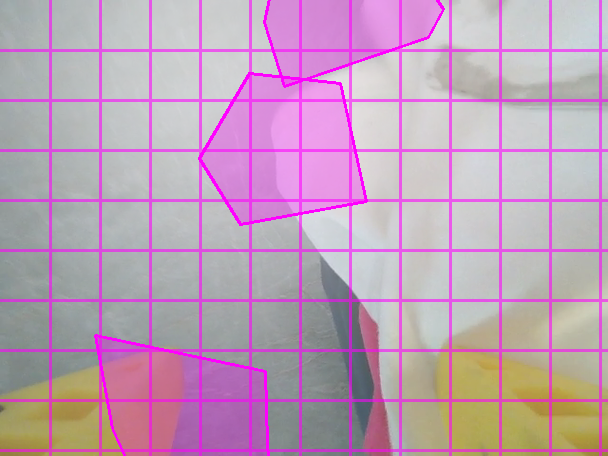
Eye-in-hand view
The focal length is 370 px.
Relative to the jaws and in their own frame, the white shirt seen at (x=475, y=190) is 4 cm to the right, 4 cm up and 1 cm forward.
